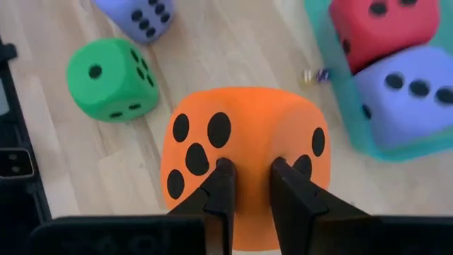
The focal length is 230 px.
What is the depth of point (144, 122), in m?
0.33
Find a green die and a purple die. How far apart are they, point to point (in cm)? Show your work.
Green die: pixel (112, 84), depth ≈ 25.3 cm
Purple die: pixel (405, 84), depth ≈ 20.8 cm
Gap across the image ≈ 29.1 cm
Depth gap = 25.3 − 20.8 = 4.5 cm
Total distance = √(gap across the image² + depth gap²) = √(29.1² + 4.5²) = 29.4 cm
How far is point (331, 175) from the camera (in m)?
0.28
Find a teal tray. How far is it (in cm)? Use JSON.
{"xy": [328, 36], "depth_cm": 28.4}
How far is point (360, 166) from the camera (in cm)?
28.1
